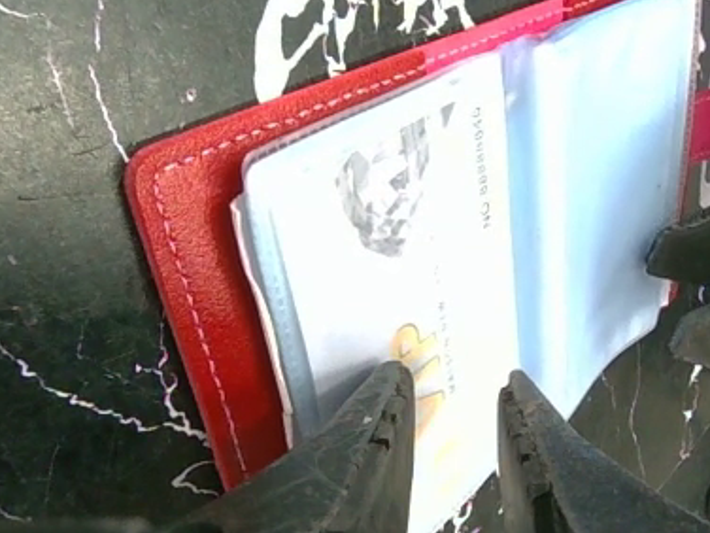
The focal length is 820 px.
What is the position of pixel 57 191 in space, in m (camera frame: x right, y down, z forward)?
(-0.037, -0.009, 0.110)

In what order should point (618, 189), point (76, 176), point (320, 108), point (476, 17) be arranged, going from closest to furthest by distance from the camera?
1. point (76, 176)
2. point (320, 108)
3. point (476, 17)
4. point (618, 189)

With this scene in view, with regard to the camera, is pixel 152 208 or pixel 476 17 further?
pixel 476 17

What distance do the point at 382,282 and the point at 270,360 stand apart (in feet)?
0.080

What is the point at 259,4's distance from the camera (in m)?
0.124

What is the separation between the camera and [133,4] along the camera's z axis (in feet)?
0.363

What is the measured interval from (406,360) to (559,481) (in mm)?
70

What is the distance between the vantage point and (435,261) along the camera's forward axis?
15.4cm

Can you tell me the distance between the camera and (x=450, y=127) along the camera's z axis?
149 mm

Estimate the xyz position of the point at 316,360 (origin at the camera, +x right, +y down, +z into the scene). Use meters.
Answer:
(-0.006, 0.016, 0.139)

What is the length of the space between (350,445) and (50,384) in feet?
0.143

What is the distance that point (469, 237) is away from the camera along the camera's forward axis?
0.525ft

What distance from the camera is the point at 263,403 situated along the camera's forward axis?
0.456 feet

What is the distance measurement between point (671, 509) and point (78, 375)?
0.082m

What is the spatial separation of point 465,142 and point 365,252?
30 millimetres

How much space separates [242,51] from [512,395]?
0.065 m

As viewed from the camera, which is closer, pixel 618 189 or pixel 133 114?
pixel 133 114

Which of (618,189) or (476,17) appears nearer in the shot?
(476,17)

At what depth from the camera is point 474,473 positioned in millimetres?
185

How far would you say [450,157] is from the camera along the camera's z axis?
0.494 ft

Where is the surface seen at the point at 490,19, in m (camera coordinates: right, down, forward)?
(0.027, -0.048, 0.159)

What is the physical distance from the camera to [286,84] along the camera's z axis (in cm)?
13.0

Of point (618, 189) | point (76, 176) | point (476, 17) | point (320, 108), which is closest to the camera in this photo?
point (76, 176)
